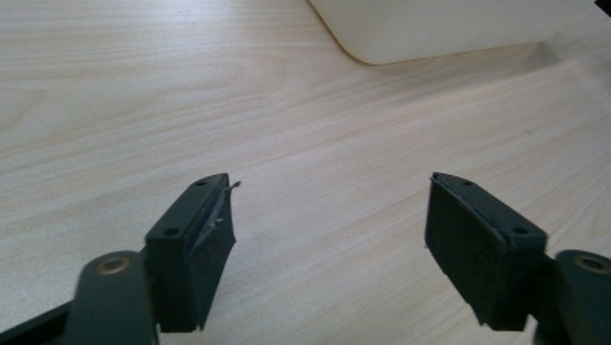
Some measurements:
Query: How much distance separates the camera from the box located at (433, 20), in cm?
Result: 21.0 cm
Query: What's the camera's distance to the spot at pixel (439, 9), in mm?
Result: 203 mm
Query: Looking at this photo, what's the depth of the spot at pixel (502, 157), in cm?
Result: 23.6 cm
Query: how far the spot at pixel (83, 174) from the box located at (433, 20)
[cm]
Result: 21.1 cm
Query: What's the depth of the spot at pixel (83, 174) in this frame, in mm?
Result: 135 mm
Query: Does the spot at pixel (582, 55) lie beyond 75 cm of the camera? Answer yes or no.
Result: No
